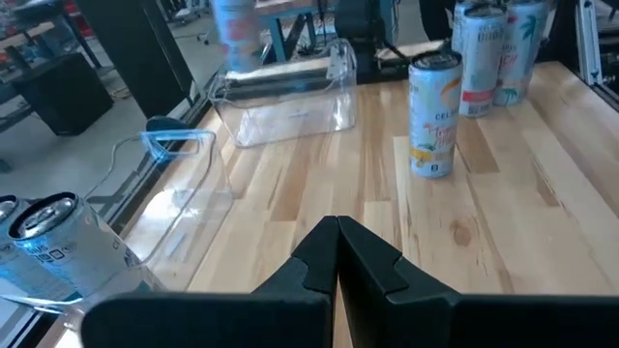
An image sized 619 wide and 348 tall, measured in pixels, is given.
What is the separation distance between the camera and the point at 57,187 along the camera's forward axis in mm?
2398

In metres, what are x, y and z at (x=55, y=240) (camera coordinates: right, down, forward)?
(-0.209, 0.052, 0.253)

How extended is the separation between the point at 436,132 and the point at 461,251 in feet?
0.462

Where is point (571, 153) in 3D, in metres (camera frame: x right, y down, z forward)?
(0.343, -0.031, 0.410)

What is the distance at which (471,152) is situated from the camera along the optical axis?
0.450 meters

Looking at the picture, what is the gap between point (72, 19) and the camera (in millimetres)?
3481

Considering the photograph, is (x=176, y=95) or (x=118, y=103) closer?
(x=176, y=95)

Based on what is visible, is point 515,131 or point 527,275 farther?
point 515,131

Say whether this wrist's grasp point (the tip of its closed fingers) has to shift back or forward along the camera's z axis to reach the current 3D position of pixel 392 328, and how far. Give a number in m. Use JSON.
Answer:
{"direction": "back", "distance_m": 0.053}

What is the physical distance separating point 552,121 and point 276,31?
5.274 ft

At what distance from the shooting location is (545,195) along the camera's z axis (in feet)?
1.207

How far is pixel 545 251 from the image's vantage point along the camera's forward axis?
316 mm

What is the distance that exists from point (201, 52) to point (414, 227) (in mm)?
4217

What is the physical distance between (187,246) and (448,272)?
324 mm

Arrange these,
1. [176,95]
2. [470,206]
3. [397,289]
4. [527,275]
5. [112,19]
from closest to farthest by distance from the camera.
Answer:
[397,289], [527,275], [470,206], [112,19], [176,95]

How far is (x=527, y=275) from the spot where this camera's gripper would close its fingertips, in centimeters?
28.7

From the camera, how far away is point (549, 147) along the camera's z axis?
42.5cm

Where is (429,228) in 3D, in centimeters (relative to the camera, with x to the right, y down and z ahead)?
(13.8, 6.0, 36.5)

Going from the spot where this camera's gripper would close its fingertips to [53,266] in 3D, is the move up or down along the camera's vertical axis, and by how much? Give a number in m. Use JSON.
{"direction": "down", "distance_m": 0.057}

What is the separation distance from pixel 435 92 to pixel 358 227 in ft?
0.986

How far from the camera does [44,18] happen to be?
3.219 m

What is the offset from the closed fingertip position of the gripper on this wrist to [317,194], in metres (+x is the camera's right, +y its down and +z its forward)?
(-0.002, 0.006, 0.338)

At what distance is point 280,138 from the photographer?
1.894 feet

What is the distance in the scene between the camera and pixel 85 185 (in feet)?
7.686

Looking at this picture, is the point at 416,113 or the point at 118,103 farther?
the point at 118,103

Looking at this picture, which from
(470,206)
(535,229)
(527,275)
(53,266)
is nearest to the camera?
(53,266)

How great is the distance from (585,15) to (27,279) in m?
0.863
